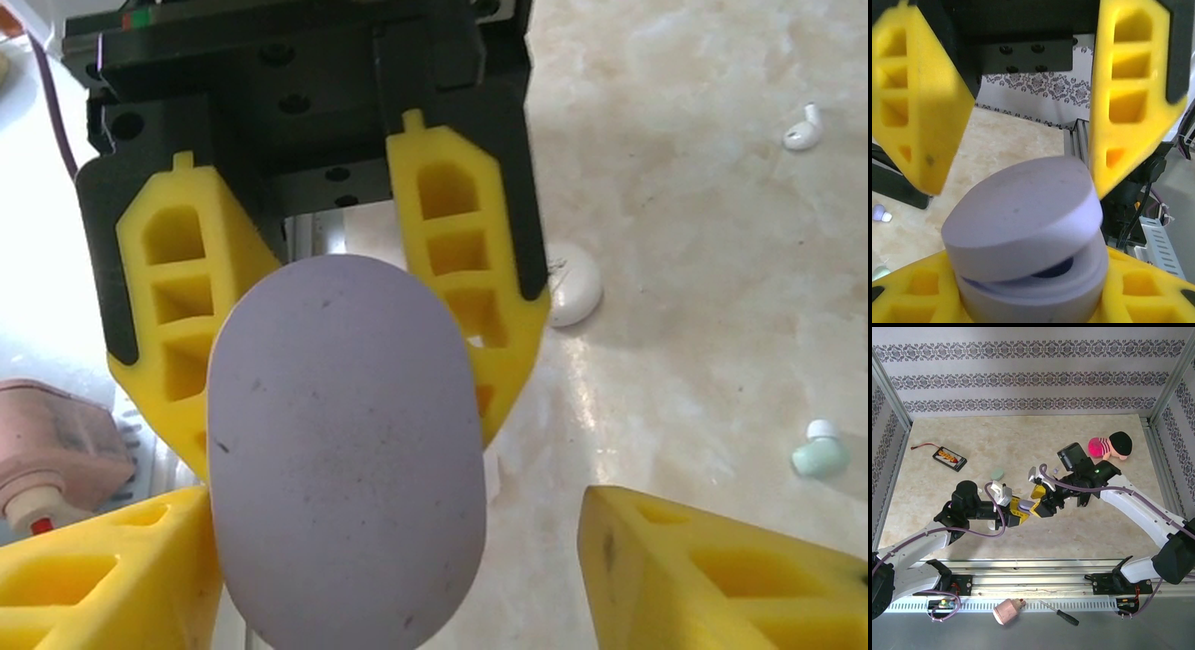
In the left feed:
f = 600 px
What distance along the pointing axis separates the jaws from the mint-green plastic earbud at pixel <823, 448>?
about 13.5 cm
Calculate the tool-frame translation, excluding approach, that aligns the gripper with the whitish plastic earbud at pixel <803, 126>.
right: 22.7 cm, up: 1.2 cm
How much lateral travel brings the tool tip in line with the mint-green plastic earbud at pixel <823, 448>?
right: 18.6 cm
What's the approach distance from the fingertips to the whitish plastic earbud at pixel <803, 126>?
about 27.0 cm
